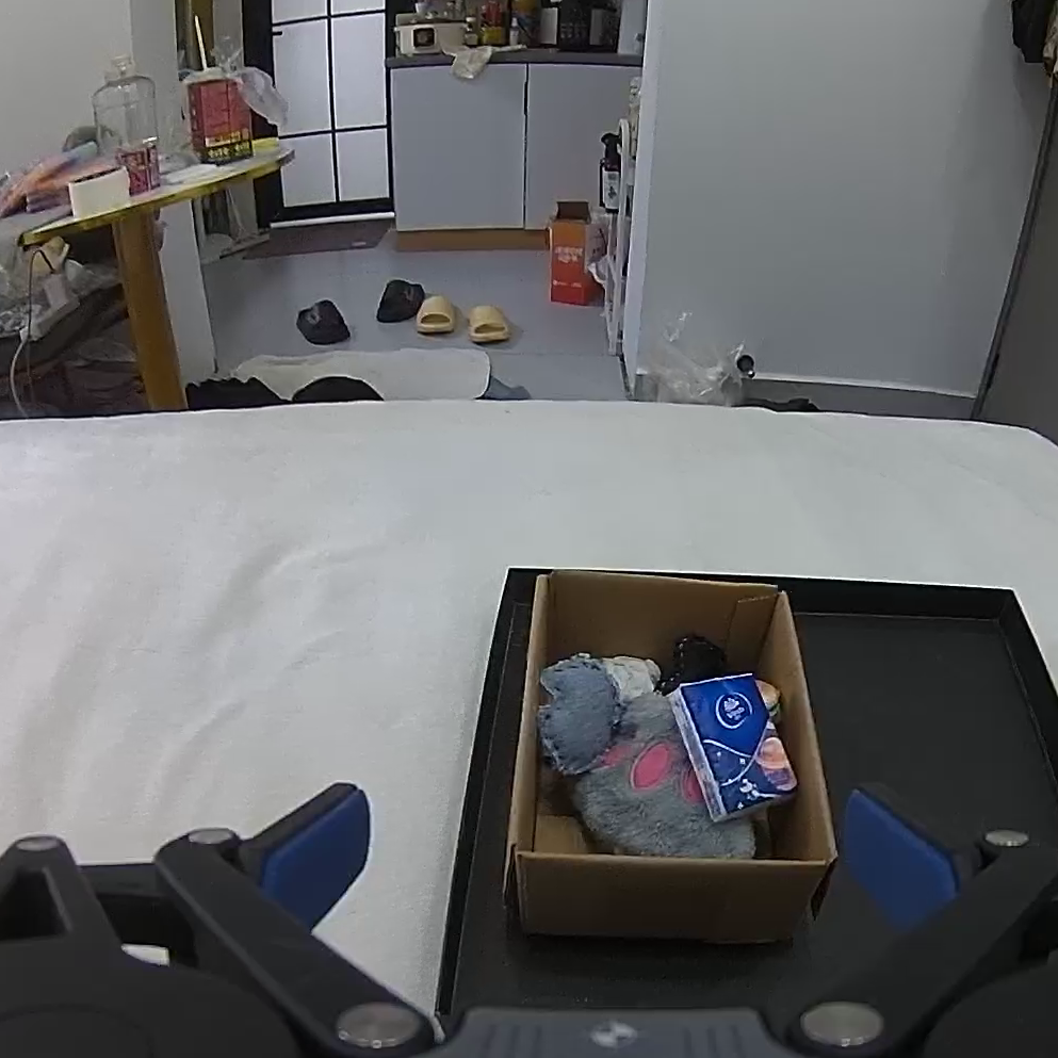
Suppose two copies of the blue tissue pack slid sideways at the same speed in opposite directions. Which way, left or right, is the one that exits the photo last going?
left
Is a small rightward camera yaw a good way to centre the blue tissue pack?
yes
